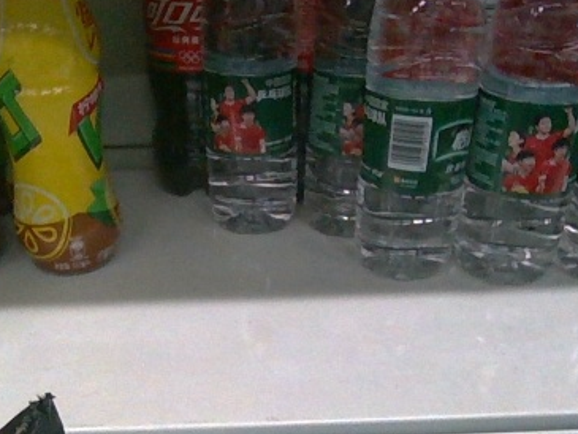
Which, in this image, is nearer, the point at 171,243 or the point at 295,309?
the point at 295,309

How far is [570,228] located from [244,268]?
0.669 ft

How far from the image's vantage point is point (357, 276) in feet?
1.350

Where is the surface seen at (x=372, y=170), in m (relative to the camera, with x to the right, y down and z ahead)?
(0.050, -0.027, 0.385)

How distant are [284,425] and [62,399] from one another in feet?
0.358

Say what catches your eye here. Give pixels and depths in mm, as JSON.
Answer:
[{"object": "shelf", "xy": [263, 363], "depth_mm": 328}]

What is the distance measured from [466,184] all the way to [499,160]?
27 millimetres

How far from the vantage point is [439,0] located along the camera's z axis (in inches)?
13.56

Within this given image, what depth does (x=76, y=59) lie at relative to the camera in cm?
35.2

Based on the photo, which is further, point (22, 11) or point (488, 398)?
point (22, 11)

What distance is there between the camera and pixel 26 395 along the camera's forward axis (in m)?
0.302

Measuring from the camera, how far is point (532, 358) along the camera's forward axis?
336 mm

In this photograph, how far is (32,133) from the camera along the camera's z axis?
0.357 metres

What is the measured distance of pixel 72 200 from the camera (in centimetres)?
38.1

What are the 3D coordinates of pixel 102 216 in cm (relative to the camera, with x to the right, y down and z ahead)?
(-11.6, 0.0, 39.7)

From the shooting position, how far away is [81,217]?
38.7cm

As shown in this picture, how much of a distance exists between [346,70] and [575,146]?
0.141m

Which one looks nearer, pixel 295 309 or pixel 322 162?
pixel 295 309
